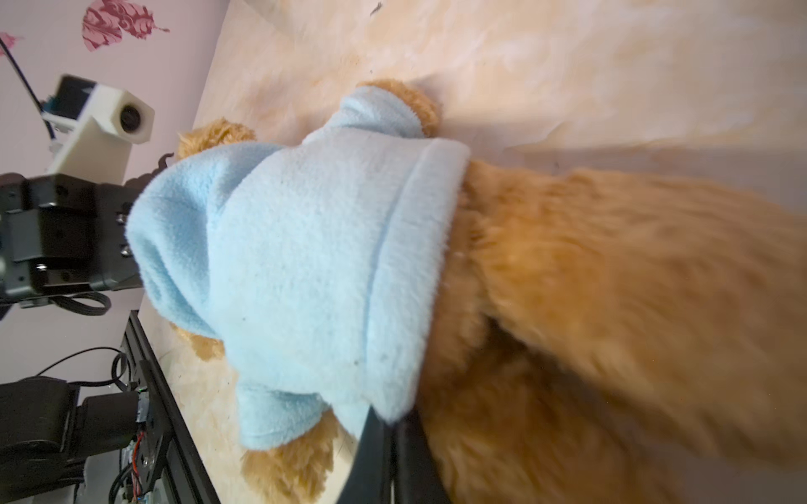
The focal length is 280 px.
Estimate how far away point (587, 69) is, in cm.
12.3
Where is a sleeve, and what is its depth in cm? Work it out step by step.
Location: (275, 415)
Opposite edges: (238, 411), (311, 428)
Size in the image = √((311 - 238)² + (428 - 411)²) = 75 px
True size ≈ 3.2 cm
Depth = focal length × true size / size in the image = 280 × 3.2 / 75 = 11.9 cm
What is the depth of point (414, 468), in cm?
6.1
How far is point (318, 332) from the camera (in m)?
0.08
